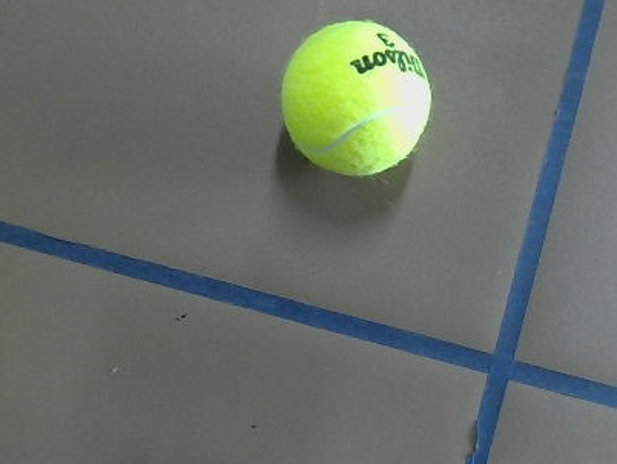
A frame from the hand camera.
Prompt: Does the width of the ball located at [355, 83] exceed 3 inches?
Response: No.

